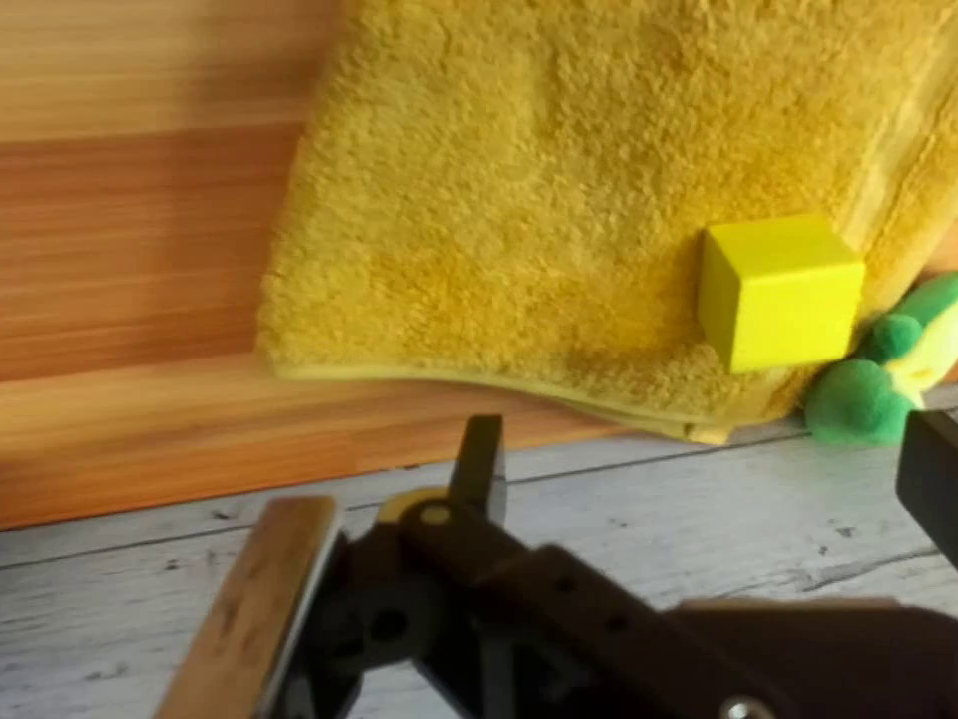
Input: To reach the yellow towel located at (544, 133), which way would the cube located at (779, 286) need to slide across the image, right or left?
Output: left
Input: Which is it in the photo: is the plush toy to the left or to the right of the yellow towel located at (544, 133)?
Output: right
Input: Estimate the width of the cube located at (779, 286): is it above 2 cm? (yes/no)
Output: Yes.
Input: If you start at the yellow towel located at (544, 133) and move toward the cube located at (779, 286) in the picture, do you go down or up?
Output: down
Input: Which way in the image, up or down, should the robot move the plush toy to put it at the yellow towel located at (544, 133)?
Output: up
